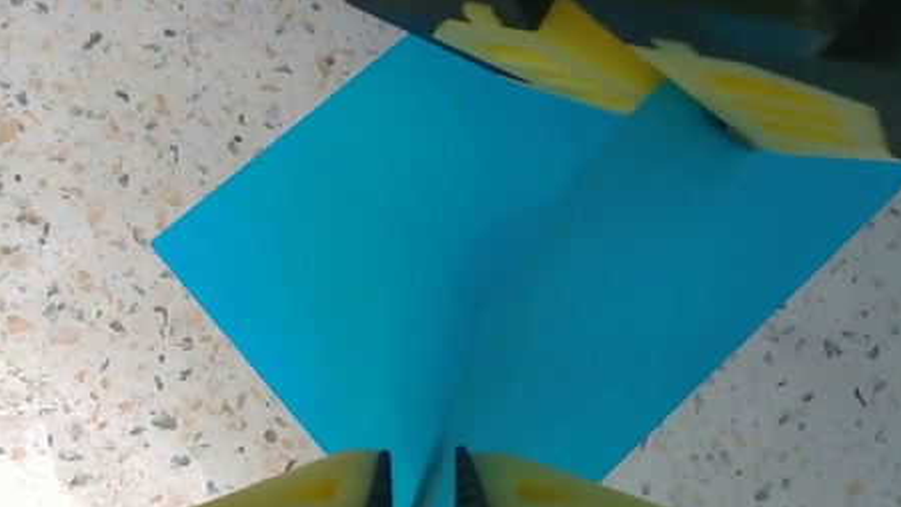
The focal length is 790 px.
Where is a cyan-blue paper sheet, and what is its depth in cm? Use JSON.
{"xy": [471, 259], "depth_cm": 16.2}
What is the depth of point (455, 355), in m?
0.160
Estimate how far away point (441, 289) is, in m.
0.161
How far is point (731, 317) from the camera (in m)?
0.162
